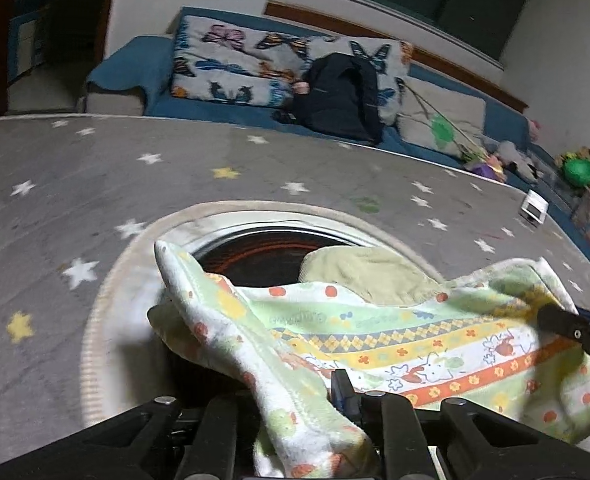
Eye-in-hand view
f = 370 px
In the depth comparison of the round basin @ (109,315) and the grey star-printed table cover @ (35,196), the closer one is the round basin.
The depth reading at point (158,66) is 47 inches.
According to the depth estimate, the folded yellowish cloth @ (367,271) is 11 inches from the camera.
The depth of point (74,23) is 102 inches.
